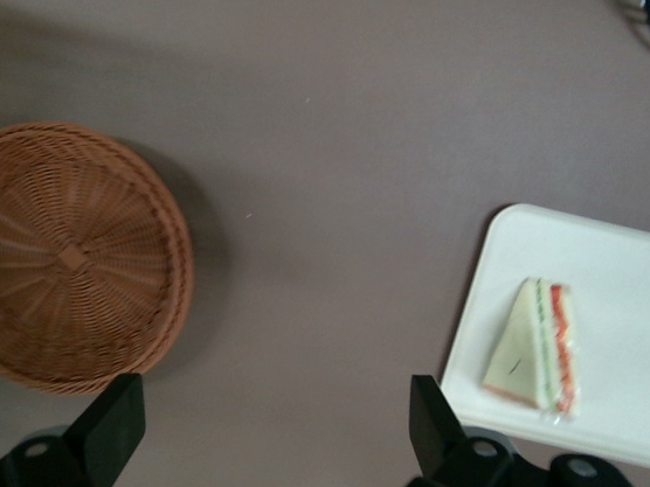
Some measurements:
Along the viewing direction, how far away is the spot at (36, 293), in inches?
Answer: About 20.2 in.
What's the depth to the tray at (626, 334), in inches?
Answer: About 20.7 in.
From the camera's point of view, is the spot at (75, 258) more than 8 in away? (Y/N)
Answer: Y.
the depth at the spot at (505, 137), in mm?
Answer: About 489 mm.
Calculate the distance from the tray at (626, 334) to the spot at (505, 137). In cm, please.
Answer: About 26.9 cm.
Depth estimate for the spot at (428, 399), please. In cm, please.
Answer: About 12.9 cm.
